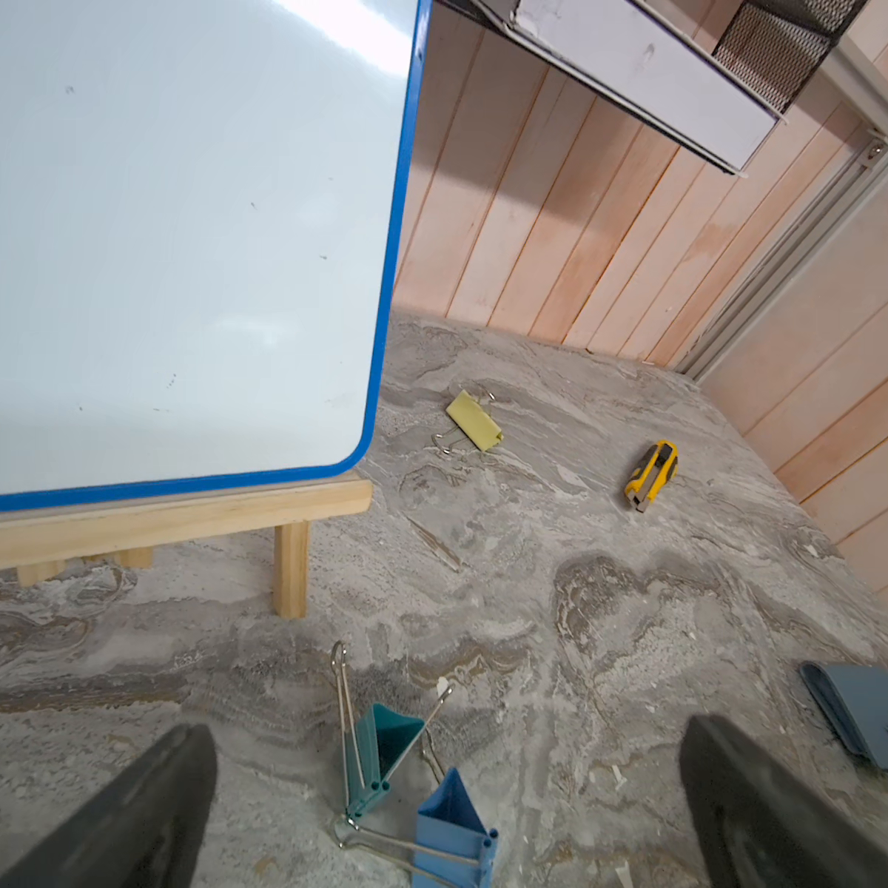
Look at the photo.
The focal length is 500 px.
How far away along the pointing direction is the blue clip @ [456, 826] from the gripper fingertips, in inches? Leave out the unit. 2.2
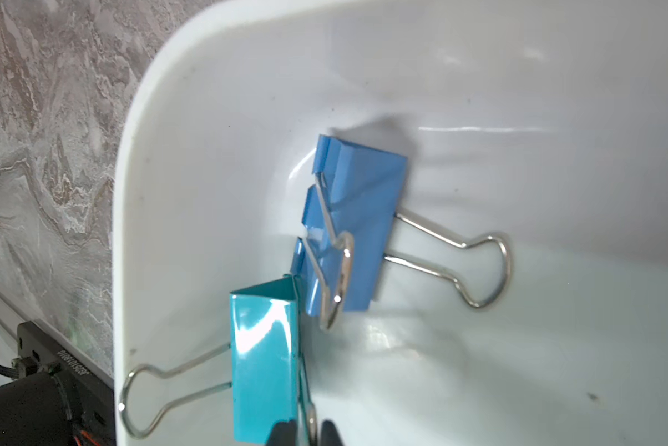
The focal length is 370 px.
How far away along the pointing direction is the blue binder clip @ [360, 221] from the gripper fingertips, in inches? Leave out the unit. 1.5
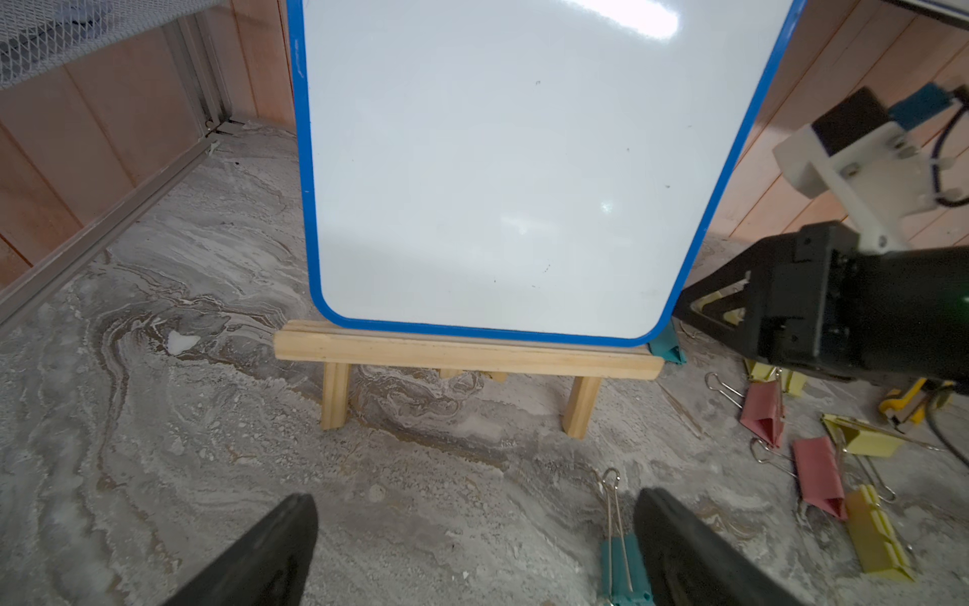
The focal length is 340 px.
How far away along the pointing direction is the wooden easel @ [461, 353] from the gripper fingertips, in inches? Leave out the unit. 3.7
